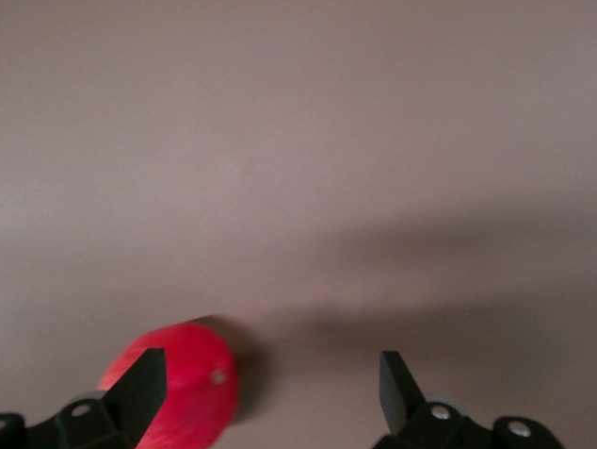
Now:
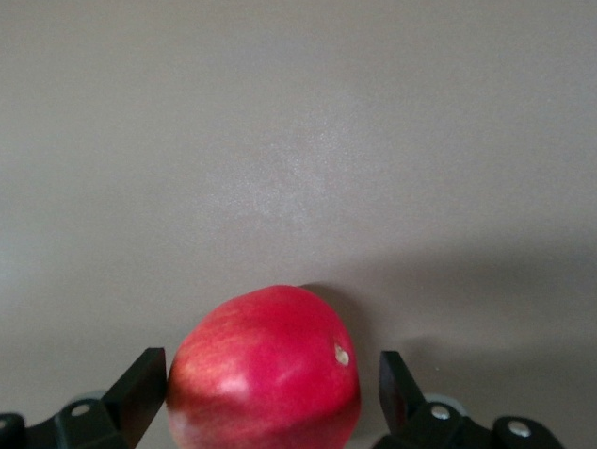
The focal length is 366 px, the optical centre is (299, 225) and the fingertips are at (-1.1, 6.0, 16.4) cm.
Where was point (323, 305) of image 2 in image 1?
[206, 337]
